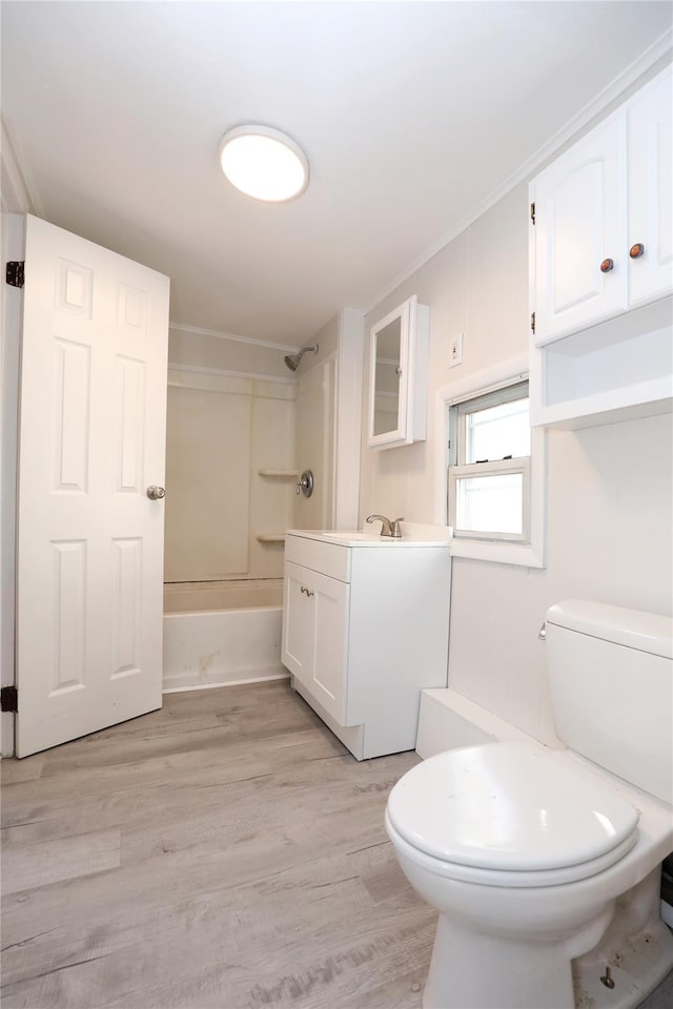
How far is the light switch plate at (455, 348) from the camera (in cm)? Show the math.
Opposite edges: (456, 335), (455, 366)
Real size ≈ 12.5 cm
Apparent size = √((456 - 455)² + (366 - 335)²) = 31 px
Focal length ≈ 460 px
Depth = focal length · real size / apparent size = 460 · 12.5 / 31 = 185.5 cm
